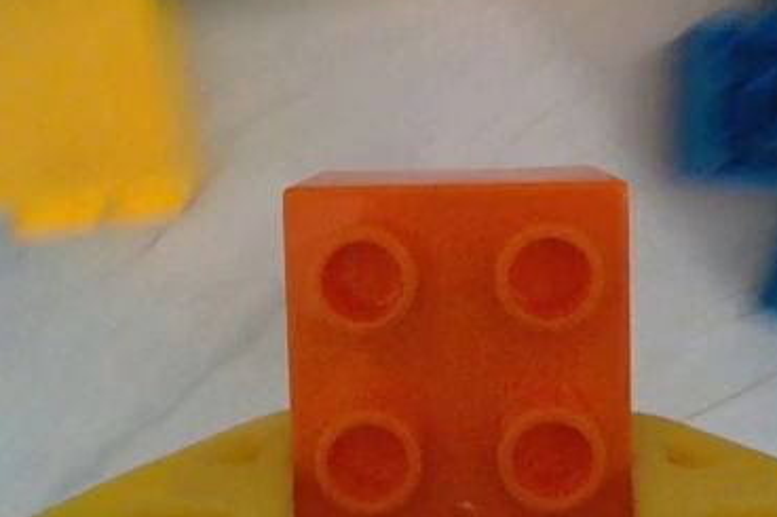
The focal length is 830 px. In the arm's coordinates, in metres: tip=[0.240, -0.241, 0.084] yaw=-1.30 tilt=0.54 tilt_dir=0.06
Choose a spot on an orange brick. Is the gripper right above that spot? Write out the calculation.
Orange brick: pixel (461, 315)
Spot straight below the gripper: (465, 461)
Error right in the picture ≈ -0.003 m
Error up in the picture ≈ 0.019 m
Picture right, in the arm's axes = (cos(yaw), sin(yaw)) = (cos(-1.30), sin(-1.30)) = (0.267, -0.964)
Picture up, in the arm's axes = (-sin(yaw), cos(yaw)) = (0.964, 0.267)
Move = error right * picture right + error up * picture up = -0.003 * (0.267, -0.964) + 0.019 * (0.964, 0.267) = (0.018, 0.008) m
New position = tip + move = (0.240, -0.241) + (0.018, 0.008) = (0.258, -0.233) m
Length of the move = sqrt(0.018^2 + 0.008^2) = 0.01970 m
Lined up (within 0.02 m)? 0.01970 < 0.02, so yes
